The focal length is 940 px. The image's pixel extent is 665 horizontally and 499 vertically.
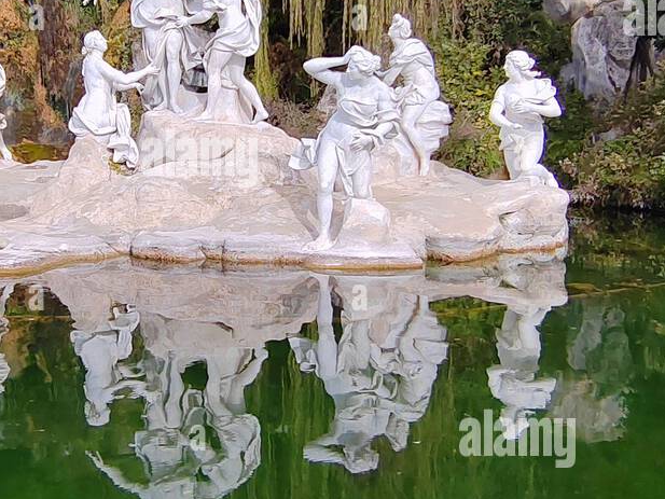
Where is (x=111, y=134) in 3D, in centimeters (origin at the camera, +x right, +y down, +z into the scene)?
(-246, -129, 1019)

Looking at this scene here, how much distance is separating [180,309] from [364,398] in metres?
2.12

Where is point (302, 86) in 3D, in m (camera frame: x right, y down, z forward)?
(-0.54, -2.85, 16.37)

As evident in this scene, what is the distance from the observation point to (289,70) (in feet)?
53.6

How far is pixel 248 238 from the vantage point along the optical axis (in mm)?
8301

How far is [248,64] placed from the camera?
1544 cm

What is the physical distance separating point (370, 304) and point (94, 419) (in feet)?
9.57

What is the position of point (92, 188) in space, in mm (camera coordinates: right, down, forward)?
(-2513, -640, 9557)

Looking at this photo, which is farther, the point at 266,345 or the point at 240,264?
the point at 240,264

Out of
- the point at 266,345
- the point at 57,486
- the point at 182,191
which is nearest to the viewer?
the point at 57,486

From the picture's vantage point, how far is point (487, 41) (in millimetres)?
15958

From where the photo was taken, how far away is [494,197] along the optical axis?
971cm

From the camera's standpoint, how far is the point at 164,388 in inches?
190

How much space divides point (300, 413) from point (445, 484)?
3.00ft

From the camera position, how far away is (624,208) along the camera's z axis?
534 inches

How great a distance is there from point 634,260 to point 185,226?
14.1 feet

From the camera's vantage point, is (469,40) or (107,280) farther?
(469,40)

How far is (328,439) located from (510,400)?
1.15m

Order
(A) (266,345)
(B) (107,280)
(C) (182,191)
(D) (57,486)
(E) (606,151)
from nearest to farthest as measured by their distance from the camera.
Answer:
(D) (57,486) < (A) (266,345) < (B) (107,280) < (C) (182,191) < (E) (606,151)

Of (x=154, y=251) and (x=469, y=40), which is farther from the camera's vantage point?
(x=469, y=40)

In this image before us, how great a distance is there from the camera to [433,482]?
3.90 m

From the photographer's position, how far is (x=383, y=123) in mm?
7984

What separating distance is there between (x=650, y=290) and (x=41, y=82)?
12120 millimetres
